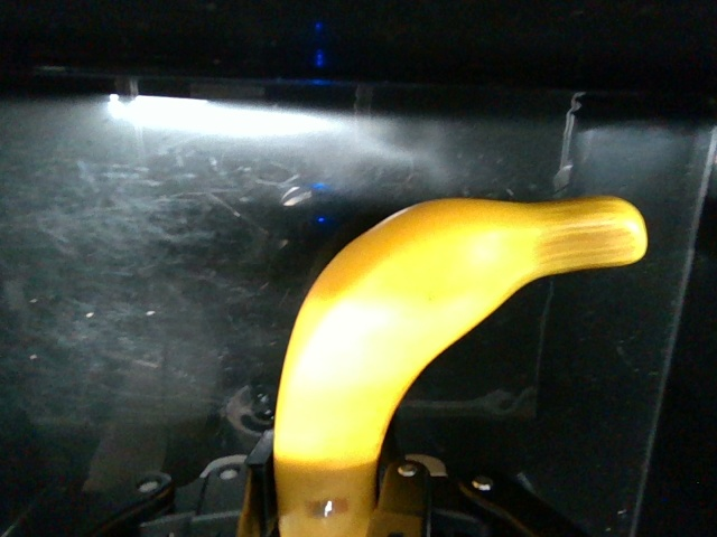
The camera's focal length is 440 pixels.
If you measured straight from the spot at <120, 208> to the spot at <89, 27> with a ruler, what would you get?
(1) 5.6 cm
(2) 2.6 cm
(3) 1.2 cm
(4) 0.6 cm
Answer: 1
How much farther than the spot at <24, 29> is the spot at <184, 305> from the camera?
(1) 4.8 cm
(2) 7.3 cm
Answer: 1
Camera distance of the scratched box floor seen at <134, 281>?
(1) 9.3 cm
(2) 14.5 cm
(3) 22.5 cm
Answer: 2
